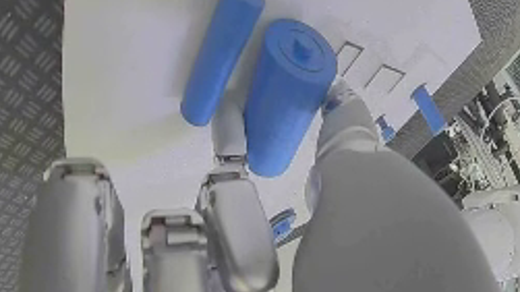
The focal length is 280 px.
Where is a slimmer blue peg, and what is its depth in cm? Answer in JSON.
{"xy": [220, 50], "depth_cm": 8.9}
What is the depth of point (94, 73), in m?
0.080
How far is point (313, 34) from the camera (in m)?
0.114
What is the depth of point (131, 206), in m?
0.150
